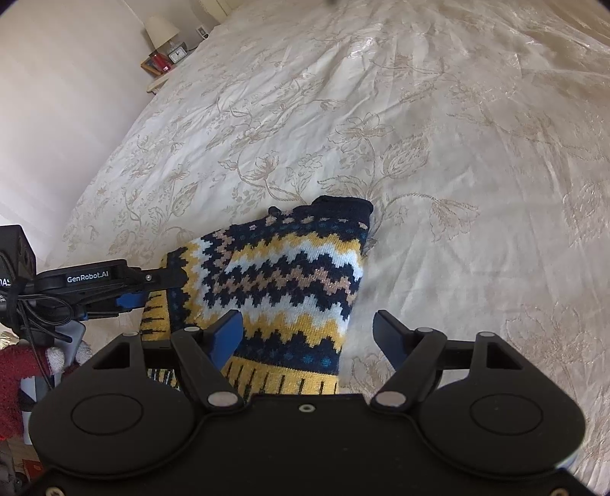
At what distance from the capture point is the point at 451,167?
0.777 ft

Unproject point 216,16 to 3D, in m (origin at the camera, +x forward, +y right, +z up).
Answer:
(1.244, -0.576, 1.461)

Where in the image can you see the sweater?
(282, 275)

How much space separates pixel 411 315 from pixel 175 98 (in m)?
0.857

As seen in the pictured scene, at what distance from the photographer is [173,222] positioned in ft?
1.303

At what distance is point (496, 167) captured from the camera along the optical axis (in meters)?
0.211

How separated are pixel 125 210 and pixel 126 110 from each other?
1.434 meters

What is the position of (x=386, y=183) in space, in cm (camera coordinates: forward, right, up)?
(26.5, 7.6, 6.6)

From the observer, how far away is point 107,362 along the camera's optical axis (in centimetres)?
6.6

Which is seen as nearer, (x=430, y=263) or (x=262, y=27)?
(x=430, y=263)

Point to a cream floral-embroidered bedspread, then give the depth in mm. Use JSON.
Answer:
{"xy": [438, 152], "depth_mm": 252}

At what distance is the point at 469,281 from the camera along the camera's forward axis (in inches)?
7.36

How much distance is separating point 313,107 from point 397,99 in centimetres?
13.0

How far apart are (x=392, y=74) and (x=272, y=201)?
266mm

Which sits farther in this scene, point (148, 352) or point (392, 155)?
point (392, 155)

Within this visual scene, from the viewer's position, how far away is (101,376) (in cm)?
5.4

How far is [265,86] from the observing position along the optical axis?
0.493 m

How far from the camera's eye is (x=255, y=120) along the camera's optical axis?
1.431 ft

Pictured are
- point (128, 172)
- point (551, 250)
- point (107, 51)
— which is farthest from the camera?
point (107, 51)
